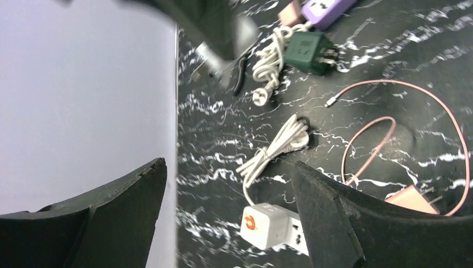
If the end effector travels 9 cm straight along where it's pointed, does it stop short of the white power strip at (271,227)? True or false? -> false
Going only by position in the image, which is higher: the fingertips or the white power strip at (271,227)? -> The fingertips are higher in the image.
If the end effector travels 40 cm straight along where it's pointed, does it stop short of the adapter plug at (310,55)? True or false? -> false
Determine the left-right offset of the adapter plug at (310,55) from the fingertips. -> Best guess: 129 mm to the right.
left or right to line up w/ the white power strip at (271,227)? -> Looks like right.
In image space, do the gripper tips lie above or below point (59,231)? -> The gripper tips appear above point (59,231) in the image.
